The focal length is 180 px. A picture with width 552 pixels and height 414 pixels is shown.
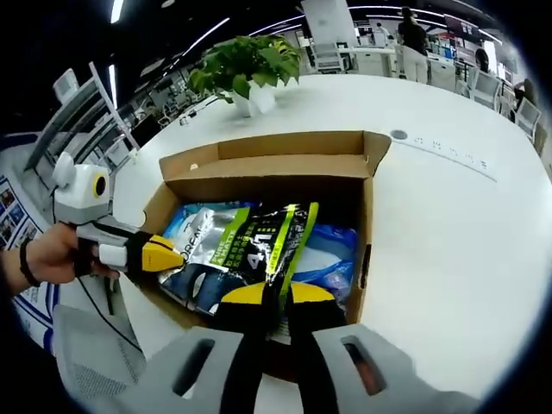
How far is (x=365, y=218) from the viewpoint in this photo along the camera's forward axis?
0.394 feet

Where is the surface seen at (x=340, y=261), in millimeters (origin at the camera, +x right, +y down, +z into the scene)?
(51, 46, 135)

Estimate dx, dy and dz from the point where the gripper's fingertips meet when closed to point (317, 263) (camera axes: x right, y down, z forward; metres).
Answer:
(0.023, -0.006, 0.015)

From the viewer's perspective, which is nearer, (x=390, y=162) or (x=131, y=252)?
(x=131, y=252)

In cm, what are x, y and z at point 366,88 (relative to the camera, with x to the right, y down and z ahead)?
(33.1, -42.5, 50.8)

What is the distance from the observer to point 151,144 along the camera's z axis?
3.369 ft

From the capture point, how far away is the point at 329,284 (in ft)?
0.41

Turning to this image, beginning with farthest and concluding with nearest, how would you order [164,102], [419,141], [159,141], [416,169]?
[164,102]
[159,141]
[419,141]
[416,169]

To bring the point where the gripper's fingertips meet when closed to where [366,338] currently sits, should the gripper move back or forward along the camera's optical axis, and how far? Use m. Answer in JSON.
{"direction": "back", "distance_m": 0.080}

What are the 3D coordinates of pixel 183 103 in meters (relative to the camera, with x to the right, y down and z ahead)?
(-3.019, -3.237, 4.662)

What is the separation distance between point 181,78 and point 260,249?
21.758 feet

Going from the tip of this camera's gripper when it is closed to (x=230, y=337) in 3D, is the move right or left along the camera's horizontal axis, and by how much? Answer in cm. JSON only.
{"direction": "left", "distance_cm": 2.9}

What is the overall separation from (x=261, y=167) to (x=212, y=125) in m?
0.59

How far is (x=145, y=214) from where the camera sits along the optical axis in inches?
8.94

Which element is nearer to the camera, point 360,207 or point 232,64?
point 360,207

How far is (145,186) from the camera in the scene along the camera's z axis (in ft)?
1.73

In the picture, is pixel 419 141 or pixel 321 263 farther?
pixel 419 141

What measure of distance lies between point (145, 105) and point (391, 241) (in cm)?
674.4

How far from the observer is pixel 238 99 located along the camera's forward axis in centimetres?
51.9

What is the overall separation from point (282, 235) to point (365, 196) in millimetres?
77

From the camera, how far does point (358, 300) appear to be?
0.304 feet

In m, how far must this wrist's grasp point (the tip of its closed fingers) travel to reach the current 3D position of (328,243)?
0.05

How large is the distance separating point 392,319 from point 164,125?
5.92 metres

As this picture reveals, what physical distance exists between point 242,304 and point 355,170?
0.487 ft

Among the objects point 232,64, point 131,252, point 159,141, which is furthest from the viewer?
point 159,141

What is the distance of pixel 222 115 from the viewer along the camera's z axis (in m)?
0.74

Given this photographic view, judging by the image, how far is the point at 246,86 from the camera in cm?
40.3
